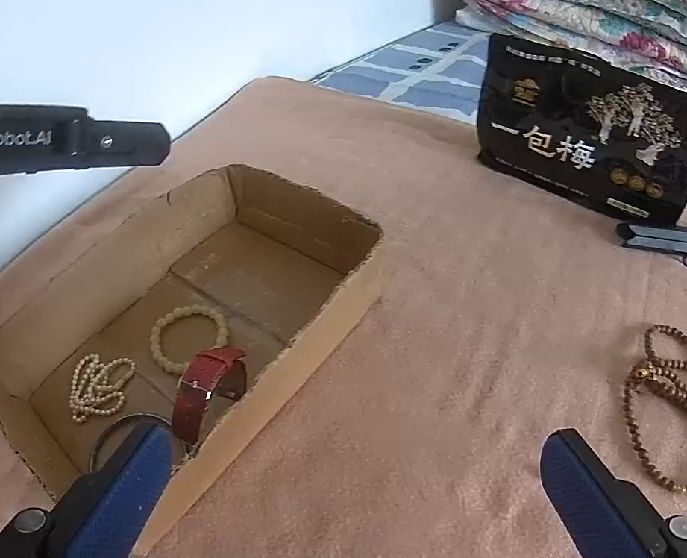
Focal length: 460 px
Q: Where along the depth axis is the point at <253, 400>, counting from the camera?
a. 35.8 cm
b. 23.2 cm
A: b. 23.2 cm
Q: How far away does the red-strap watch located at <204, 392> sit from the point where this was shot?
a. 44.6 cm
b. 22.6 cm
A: b. 22.6 cm
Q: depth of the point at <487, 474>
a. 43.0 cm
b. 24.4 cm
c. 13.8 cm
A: b. 24.4 cm
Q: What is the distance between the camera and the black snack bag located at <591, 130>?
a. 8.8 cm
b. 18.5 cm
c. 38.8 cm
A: c. 38.8 cm
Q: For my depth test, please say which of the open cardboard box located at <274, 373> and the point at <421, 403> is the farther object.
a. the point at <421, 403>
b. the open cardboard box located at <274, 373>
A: a. the point at <421, 403>
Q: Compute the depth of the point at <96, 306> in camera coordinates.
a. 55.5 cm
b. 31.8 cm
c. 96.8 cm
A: b. 31.8 cm
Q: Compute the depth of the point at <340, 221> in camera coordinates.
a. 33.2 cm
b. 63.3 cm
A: a. 33.2 cm
